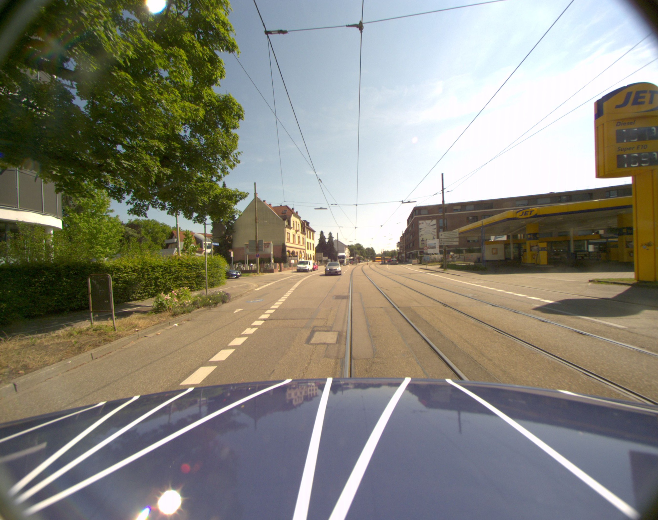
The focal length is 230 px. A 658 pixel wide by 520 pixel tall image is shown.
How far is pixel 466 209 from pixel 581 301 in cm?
6879

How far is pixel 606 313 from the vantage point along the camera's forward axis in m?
6.21

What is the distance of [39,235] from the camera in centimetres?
1081

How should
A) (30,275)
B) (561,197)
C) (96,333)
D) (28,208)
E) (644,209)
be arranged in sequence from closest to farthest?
(96,333) < (30,275) < (644,209) < (28,208) < (561,197)

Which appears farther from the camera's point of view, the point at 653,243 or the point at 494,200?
the point at 494,200

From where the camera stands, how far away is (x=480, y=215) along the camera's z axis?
6602 centimetres

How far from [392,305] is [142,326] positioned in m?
7.59

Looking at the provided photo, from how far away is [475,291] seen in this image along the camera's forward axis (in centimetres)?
1053

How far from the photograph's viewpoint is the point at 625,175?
30.5 ft

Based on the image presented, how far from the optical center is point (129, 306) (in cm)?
929

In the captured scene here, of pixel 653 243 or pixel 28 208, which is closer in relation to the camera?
pixel 653 243

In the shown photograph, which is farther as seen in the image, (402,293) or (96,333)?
(402,293)

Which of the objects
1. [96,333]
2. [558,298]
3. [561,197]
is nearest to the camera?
[96,333]

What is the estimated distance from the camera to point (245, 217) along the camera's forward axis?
50559 mm

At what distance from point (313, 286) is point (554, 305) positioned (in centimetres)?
1131

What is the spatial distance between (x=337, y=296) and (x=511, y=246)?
39627 millimetres

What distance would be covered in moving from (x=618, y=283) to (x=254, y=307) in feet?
50.9

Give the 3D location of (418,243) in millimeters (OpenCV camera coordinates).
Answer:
(27177, -5807, 71443)

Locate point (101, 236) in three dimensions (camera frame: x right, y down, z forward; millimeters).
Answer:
(-17236, -2005, 17420)

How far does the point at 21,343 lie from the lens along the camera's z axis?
5182mm

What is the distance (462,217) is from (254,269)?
60.5m

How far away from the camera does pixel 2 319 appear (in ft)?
19.7

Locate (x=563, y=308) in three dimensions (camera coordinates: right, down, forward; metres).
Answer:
(6.91, 1.37, 6.85)
